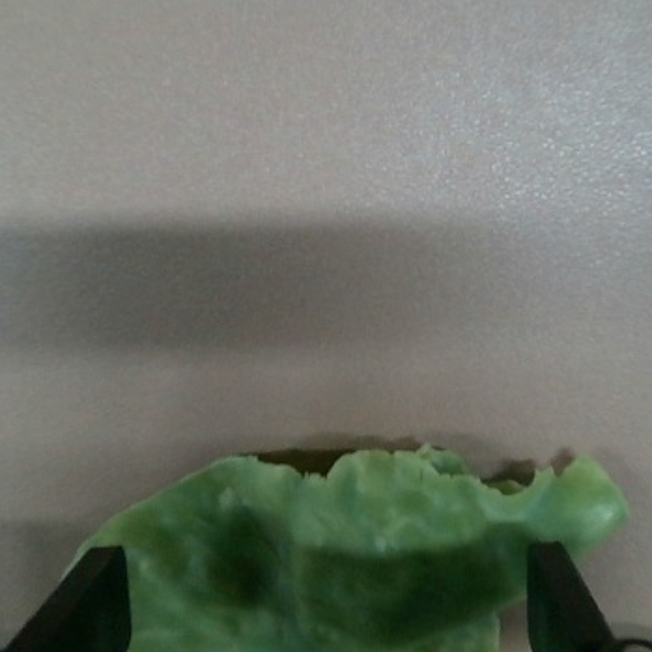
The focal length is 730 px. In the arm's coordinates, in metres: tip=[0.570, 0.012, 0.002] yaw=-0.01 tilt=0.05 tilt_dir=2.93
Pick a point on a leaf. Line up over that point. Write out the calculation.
Leaf: pixel (335, 593)
Going straight down, the gripper lands at: (328, 559)
Offset right in the picture ≈ 0.003 m
Offset up in the picture ≈ 0.003 m
Picture right, in the arm's axes = (cos(yaw), sin(yaw)) = (cos(-0.01), sin(-0.01)) = (1.000, -0.010)
Picture up, in the arm's axes = (-sin(yaw), cos(yaw)) = (0.010, 1.000)
Move = offset right × picture right + offset up × picture up = 0.003 × (1.000, -0.010) + 0.003 × (0.010, 1.000) = (0.003, 0.003) m
New position = tip + move = (0.570, 0.012) + (0.003, 0.003) = (0.573, 0.015) m
Length of the move = √(0.003² + 0.003²) = 0.004 m
Lined up before moving (within 0.02 m)? 0.004 < 0.02, so yes
